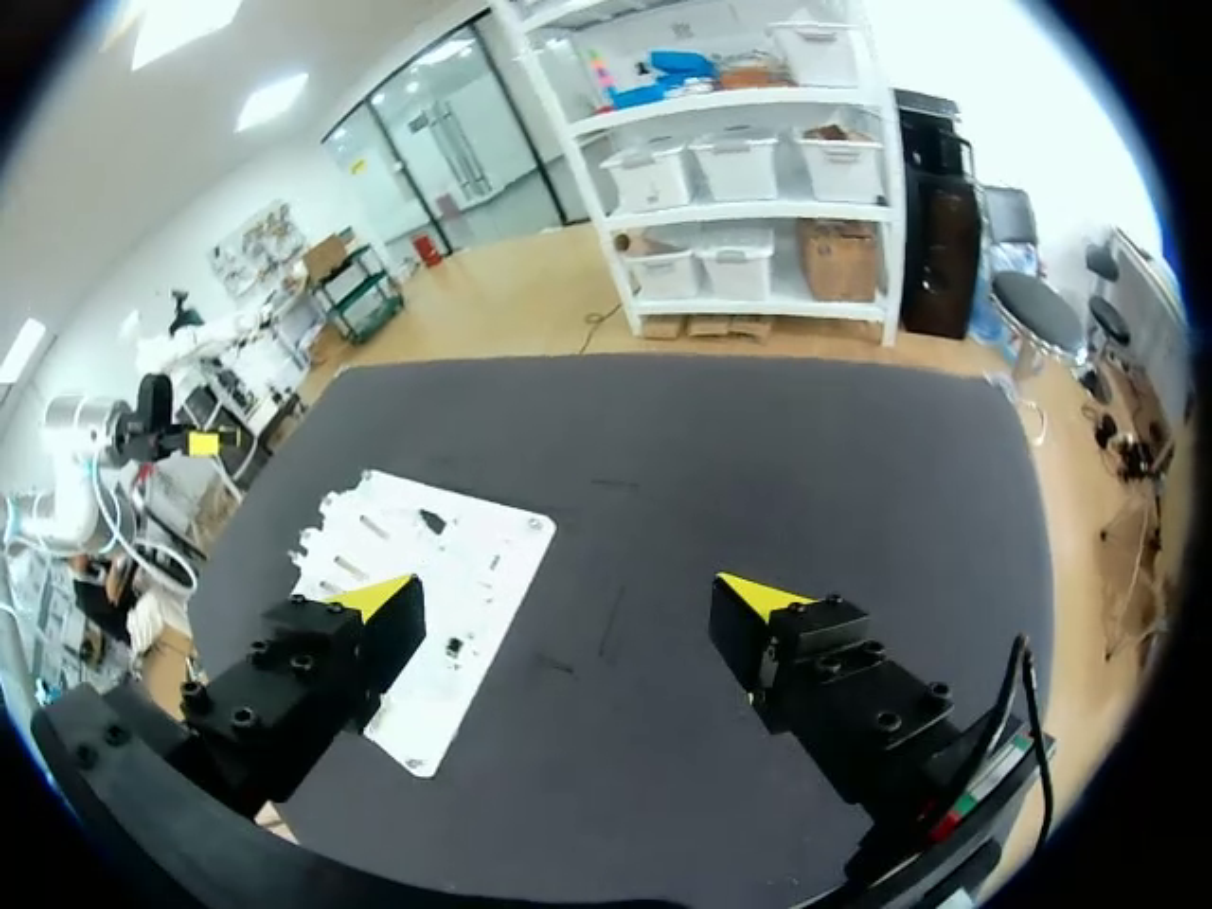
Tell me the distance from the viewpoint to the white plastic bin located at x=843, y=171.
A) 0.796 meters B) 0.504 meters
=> A
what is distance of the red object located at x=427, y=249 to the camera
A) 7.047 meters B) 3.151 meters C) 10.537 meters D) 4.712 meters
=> B
